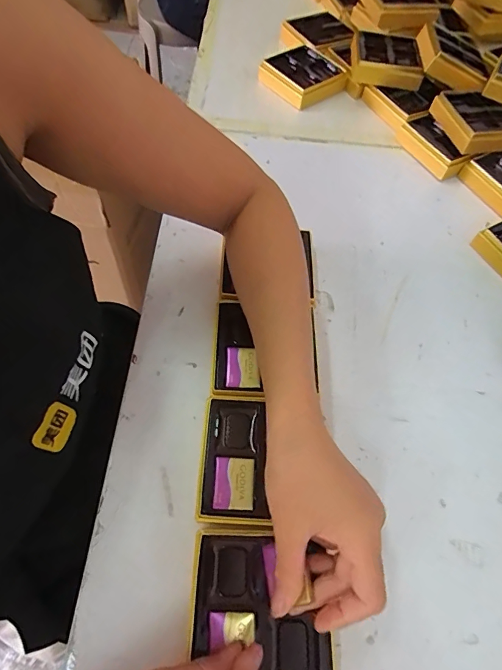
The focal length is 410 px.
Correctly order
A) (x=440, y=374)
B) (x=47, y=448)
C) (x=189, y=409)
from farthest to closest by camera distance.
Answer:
(x=440, y=374)
(x=189, y=409)
(x=47, y=448)

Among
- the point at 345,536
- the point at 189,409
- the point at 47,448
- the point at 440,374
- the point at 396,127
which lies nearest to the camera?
the point at 345,536

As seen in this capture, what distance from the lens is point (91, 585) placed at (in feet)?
0.98

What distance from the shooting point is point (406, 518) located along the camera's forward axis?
13.46 inches

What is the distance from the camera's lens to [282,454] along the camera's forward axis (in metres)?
0.27

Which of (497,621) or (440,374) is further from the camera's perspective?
(440,374)

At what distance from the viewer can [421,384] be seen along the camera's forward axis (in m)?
0.41

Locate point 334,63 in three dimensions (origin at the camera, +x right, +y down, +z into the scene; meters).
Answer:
(0.134, -0.433, 0.651)

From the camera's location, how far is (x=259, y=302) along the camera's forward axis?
1.080 ft

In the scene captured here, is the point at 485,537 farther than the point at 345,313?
No

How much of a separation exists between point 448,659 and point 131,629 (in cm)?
22.9

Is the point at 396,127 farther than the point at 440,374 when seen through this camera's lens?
Yes

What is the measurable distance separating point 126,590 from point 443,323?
0.39m

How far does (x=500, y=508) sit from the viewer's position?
350mm

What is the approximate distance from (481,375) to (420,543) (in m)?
0.18

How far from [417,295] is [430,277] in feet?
0.11

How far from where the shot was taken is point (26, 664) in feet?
2.03

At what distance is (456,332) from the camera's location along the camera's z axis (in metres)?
0.44

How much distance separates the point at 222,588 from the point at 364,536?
0.12 m

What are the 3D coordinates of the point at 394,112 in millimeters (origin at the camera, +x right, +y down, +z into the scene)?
(212, -329, 604)

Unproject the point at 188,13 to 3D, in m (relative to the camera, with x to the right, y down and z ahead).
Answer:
(-0.201, -1.035, 1.314)

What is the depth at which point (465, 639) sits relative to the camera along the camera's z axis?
0.994 feet
